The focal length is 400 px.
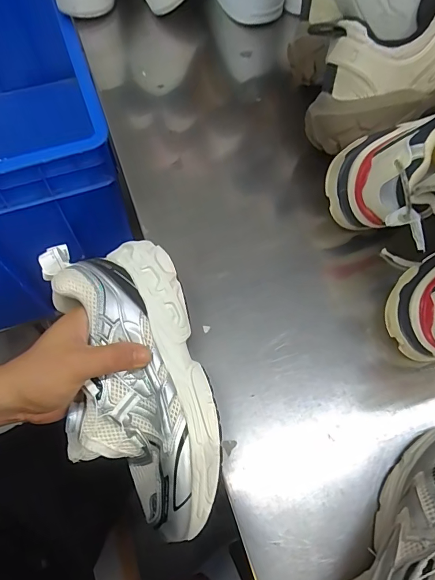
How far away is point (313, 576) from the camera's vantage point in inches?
11.36

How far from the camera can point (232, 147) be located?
2.804 ft

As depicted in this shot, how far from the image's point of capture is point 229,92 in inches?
30.35

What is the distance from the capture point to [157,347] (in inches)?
13.41

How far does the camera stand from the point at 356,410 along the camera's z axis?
35.9 centimetres

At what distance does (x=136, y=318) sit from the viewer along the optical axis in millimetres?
345

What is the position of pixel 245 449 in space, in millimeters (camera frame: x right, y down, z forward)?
(25, 146, 339)

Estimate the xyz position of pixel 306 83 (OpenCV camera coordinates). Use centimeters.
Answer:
(11.4, -25.0, 57.2)

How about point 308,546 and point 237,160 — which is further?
point 237,160

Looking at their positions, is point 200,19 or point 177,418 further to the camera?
point 200,19

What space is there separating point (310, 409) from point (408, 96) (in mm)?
334

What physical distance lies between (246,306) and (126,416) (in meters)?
0.164

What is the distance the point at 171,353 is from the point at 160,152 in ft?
2.305

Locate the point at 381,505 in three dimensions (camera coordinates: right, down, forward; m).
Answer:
(0.138, 0.184, 0.310)

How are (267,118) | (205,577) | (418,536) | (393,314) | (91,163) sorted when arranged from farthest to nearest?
(205,577) → (267,118) → (91,163) → (393,314) → (418,536)

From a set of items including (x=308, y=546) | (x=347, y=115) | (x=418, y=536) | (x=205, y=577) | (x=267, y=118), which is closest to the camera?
(x=418, y=536)

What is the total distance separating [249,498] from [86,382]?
169 mm

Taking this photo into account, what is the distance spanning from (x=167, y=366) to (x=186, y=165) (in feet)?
2.441

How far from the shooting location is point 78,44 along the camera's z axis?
0.711 metres

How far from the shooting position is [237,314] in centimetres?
41.2

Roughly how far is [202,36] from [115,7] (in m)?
0.133

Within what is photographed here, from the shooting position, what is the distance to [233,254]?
1.463ft

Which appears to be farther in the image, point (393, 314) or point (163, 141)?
point (163, 141)
